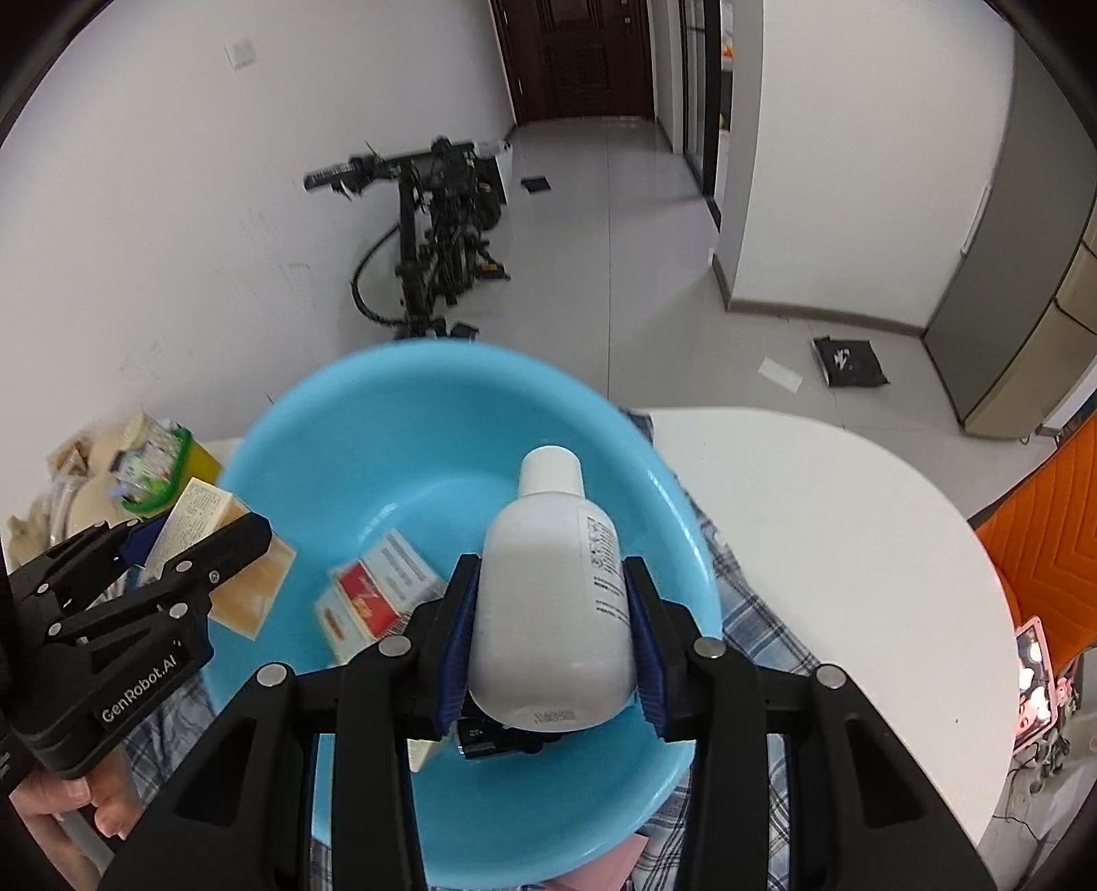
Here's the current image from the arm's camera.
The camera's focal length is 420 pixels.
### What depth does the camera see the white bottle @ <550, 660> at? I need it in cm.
8.0

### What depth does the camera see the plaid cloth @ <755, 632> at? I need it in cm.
24.3

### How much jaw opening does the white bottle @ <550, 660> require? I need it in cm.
3.6

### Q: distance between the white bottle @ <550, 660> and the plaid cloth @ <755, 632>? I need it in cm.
22.8

